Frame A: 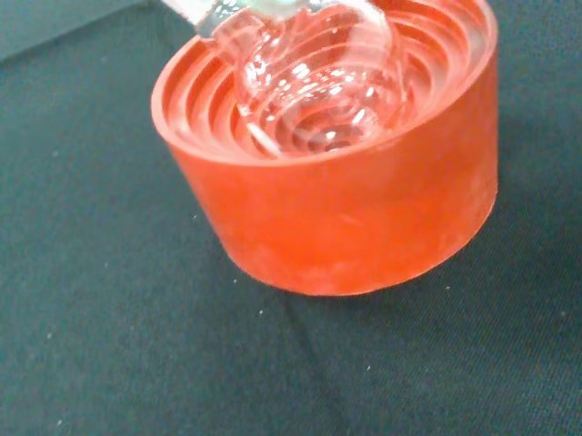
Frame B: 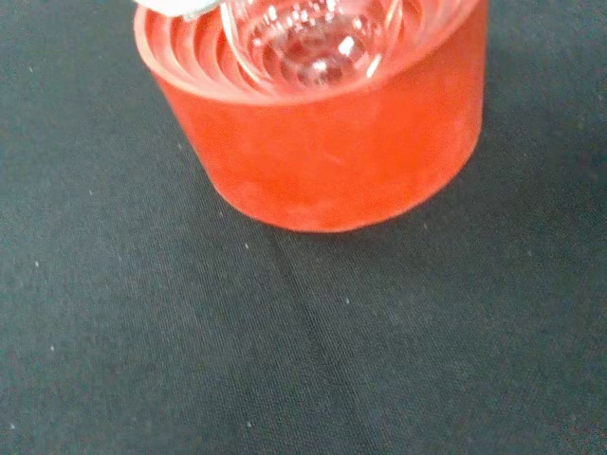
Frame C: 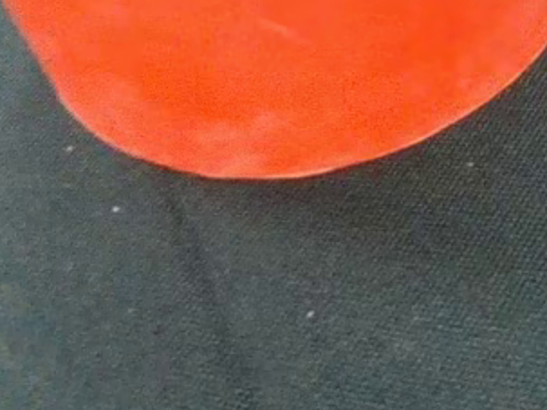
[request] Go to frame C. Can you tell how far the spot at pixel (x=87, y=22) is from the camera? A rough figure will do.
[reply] The estimated depth of the spot at pixel (x=87, y=22) from the camera is 139 millimetres.
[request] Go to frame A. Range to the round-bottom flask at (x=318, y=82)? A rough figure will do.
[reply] The round-bottom flask at (x=318, y=82) sits 149 millimetres from the camera.
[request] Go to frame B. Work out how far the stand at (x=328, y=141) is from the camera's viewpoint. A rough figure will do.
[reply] In camera coordinates, the stand at (x=328, y=141) has a depth of 136 millimetres.
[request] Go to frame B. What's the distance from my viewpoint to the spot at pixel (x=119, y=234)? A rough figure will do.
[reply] The range from the camera to the spot at pixel (x=119, y=234) is 182 millimetres.
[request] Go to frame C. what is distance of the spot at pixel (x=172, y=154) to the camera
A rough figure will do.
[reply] In camera coordinates, the spot at pixel (x=172, y=154) has a depth of 159 millimetres.
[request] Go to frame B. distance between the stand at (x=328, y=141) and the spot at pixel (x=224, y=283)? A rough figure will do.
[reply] The distance from the stand at (x=328, y=141) to the spot at pixel (x=224, y=283) is 53 millimetres.
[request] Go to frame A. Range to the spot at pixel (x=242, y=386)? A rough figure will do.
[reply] The spot at pixel (x=242, y=386) lies at roughly 143 millimetres from the camera.
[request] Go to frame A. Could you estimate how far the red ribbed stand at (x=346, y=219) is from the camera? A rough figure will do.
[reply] By my estimate, the red ribbed stand at (x=346, y=219) is 131 millimetres from the camera.
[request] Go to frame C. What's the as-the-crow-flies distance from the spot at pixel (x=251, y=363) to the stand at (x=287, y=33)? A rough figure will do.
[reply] Between the spot at pixel (x=251, y=363) and the stand at (x=287, y=33), the distance is 42 millimetres.
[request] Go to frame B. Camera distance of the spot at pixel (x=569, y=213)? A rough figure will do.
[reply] In camera coordinates, the spot at pixel (x=569, y=213) has a depth of 154 millimetres.
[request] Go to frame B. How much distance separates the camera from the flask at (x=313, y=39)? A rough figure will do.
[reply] The distance from the camera to the flask at (x=313, y=39) is 157 millimetres.
